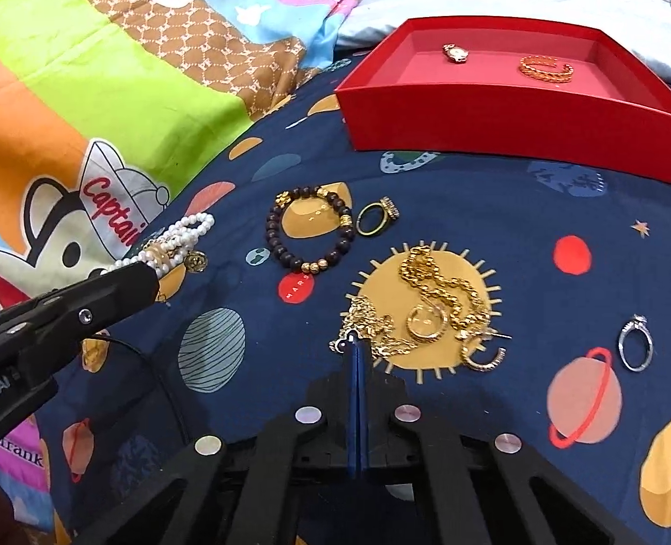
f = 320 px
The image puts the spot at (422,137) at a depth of 7.2 inches.
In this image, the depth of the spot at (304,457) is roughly 2.6 inches.
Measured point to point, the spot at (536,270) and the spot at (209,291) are 6.9 inches apart.
